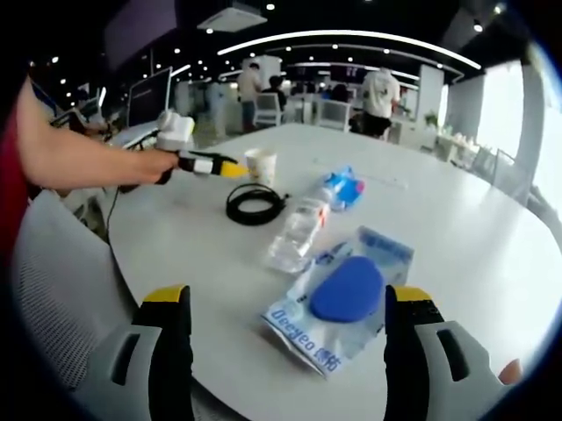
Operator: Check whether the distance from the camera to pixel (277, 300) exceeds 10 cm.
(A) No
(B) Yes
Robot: B
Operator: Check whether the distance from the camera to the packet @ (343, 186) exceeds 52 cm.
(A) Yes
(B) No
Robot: B
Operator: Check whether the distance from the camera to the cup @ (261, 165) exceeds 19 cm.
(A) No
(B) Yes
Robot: B
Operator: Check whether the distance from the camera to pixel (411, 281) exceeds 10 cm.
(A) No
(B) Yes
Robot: B
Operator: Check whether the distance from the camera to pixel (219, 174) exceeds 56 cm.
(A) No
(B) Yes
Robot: A
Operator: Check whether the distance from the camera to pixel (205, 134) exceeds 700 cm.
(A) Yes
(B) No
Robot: B
